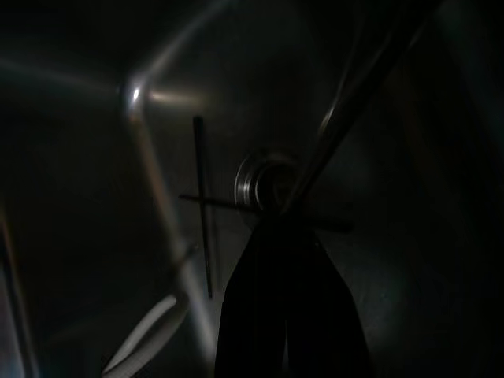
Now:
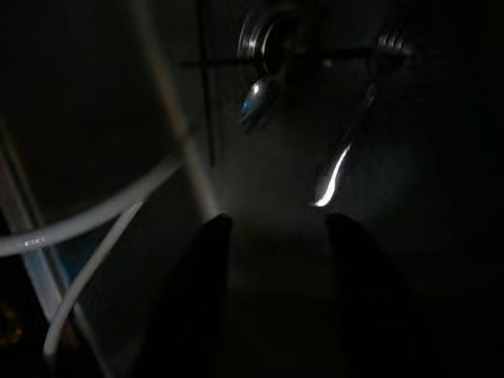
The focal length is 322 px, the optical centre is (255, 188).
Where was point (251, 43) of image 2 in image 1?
[245, 187]
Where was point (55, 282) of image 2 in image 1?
out of view
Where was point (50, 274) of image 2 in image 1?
out of view
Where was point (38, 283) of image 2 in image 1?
out of view
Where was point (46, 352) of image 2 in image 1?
out of view
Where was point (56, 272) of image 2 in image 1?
out of view
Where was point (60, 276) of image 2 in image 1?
out of view
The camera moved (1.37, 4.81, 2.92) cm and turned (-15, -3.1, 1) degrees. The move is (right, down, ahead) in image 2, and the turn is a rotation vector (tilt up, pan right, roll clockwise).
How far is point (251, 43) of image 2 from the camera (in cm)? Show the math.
Same point in image 1: (245, 187)
Lens distortion: small
Without the rotation = (245, 187) rotated by (15, 3.1, -1) degrees = (262, 101)
Shift in y = 101 - 43 = 58 px
Pixels from centre = 101 - 188 = -87 px
Depth = (focal length · move down - pixels from centre · move ahead) / shift = (322 · 4.81 - (-87) · 2.92) / 58 = (1548.82 - (-254.04)) / 58 = 1802.86 / 58 = 31.1 cm
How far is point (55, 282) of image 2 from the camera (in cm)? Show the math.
Same point in image 1: out of view, so can't triangulate
Depth ≈ 26.4 cm
